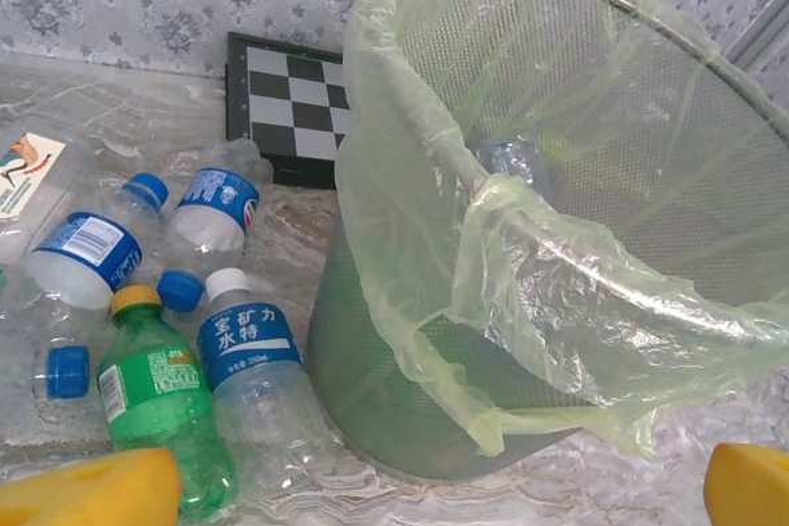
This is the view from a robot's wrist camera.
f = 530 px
For a grab at the centre of this view, which way should the robot correct to get the yellow cap located at x=134, y=299, left or right? left
Someone sharing the camera's viewpoint is told to glance toward the loose blue cap located at x=64, y=372. With 12 o'clock straight ahead, should they glance nearer 9 o'clock or 3 o'clock? 9 o'clock
